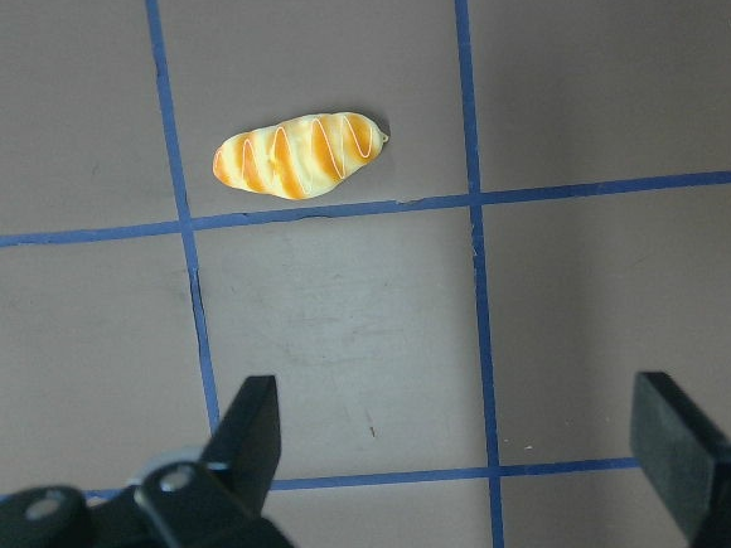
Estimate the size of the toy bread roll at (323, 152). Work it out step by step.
True span ≈ 13.6 cm
Edge pixels: (219, 179), (387, 137)
Span in the image = sqrt((387 - 219)^2 + (179 - 137)^2) = 173 px
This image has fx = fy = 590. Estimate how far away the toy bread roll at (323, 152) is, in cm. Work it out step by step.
Distance from the camera = focal length * true span / span in the image = 590 * 13.6 / 173 = 46.4 cm
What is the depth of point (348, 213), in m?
0.483
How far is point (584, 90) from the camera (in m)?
0.461
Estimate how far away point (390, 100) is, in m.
0.467
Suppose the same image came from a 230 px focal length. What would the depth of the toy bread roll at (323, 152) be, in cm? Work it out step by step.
Distance from the camera = focal length * true span / span in the image = 230 * 13.6 / 173 = 18.1 cm
